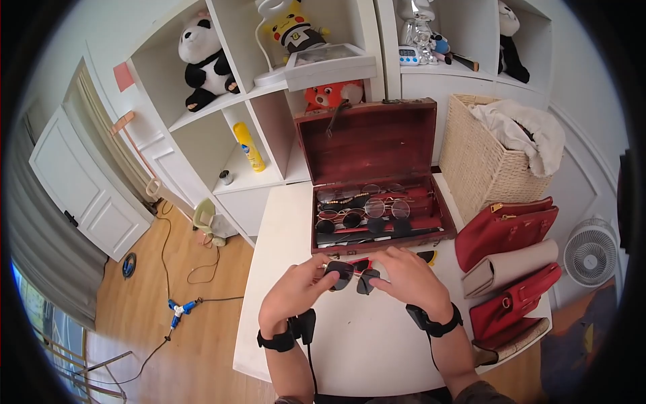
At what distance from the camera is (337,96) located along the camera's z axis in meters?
0.600

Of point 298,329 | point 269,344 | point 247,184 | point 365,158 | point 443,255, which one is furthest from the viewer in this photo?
point 247,184

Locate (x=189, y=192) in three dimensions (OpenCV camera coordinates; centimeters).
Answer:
(-112.9, -7.7, 151.6)

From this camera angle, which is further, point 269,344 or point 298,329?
point 298,329

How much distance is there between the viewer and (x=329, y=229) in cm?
55.0

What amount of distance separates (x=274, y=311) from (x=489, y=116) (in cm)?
54.8

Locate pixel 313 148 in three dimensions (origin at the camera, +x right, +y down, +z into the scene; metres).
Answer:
(-0.022, -0.163, 0.615)

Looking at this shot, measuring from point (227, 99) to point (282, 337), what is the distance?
0.618 metres

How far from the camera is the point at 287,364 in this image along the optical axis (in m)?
0.260

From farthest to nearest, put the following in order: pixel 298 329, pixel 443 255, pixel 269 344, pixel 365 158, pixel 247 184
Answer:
1. pixel 247 184
2. pixel 365 158
3. pixel 443 255
4. pixel 298 329
5. pixel 269 344

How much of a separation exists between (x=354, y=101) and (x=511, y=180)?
1.724 feet

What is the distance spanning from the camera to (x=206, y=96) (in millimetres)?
541

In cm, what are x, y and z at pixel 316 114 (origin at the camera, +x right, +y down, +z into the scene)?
(-1.1, -20.8, 46.0)

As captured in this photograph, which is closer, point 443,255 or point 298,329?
point 298,329

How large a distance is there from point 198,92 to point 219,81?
0.347 ft

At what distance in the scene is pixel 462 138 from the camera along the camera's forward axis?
0.441 m

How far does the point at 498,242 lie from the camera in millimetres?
318

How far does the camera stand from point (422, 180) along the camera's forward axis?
0.567m

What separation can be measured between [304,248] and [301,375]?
38.0 centimetres

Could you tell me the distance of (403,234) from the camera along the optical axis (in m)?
0.495

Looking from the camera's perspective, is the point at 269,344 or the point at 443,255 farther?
the point at 443,255

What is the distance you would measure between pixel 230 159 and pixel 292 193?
37.9 centimetres

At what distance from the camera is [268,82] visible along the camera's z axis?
0.491m
